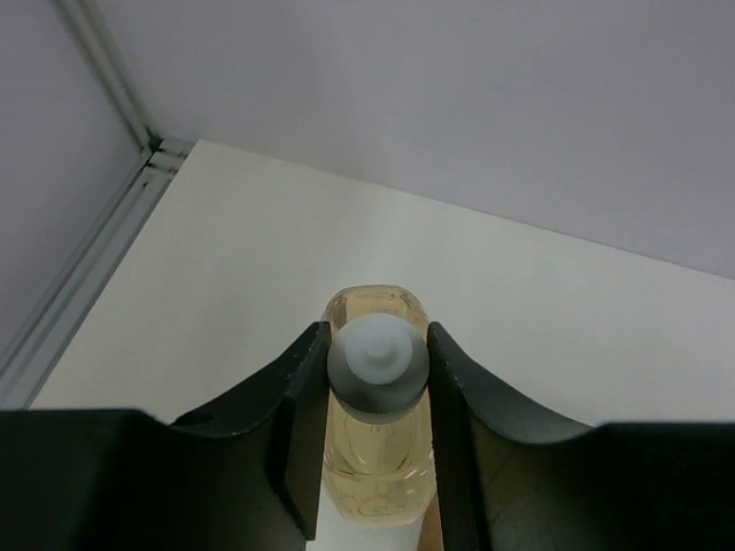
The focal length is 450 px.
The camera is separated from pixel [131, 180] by 645 mm.
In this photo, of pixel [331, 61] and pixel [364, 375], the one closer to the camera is pixel [364, 375].
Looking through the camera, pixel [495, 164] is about 540 mm away.
